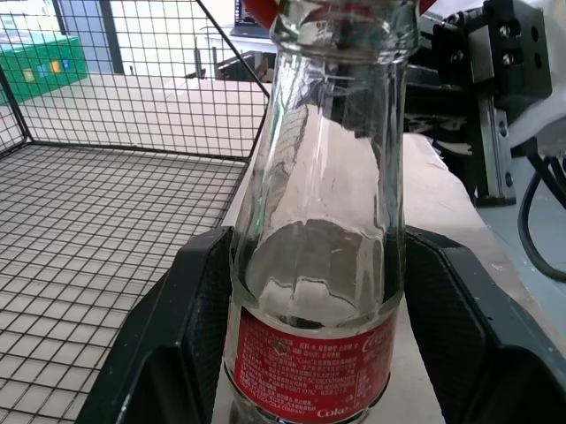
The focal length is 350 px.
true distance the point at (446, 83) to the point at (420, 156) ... 283 millimetres
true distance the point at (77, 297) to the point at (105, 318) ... 28 millimetres
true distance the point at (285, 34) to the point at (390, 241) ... 50 millimetres
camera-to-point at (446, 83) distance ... 135 millimetres
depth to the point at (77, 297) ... 212 millimetres
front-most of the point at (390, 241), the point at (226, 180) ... the point at (390, 241)
